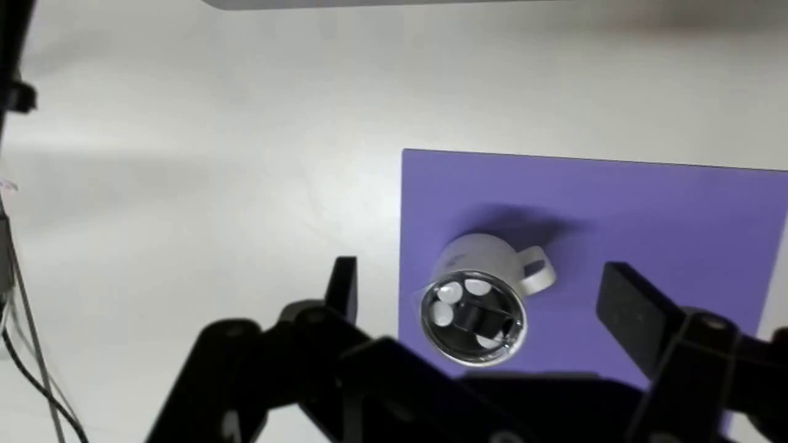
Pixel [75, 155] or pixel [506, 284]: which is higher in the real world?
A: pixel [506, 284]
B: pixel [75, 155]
A: pixel [506, 284]

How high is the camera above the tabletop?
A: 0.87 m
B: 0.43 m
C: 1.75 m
B: 0.43 m

